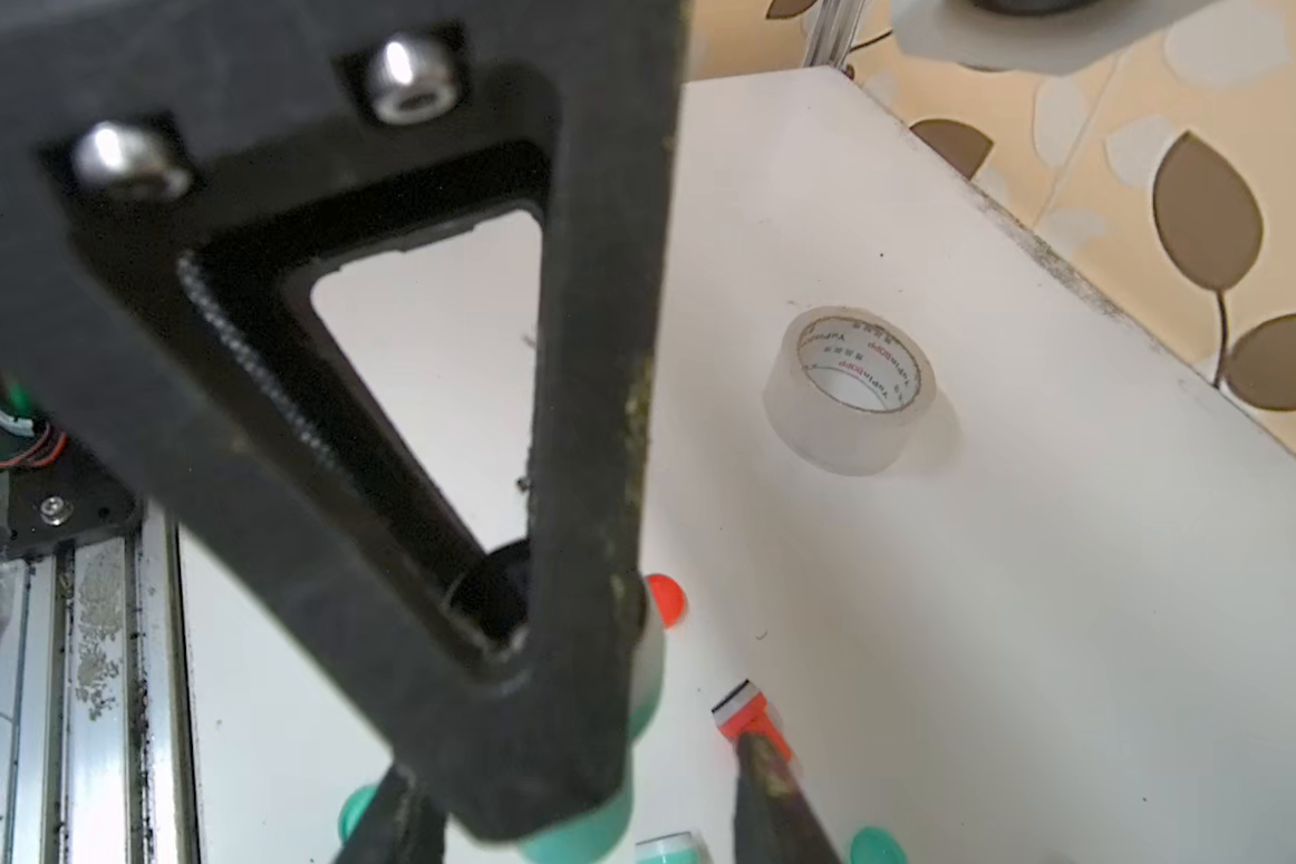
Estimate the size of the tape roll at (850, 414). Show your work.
True size ≈ 10.6 cm
Edge pixels: (803, 458), (885, 322)
Apparent size = √((885 − 803)² + (458 − 322)²) = 159 px
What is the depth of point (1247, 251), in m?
0.55
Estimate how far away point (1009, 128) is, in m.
0.69
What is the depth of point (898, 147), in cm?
75.1
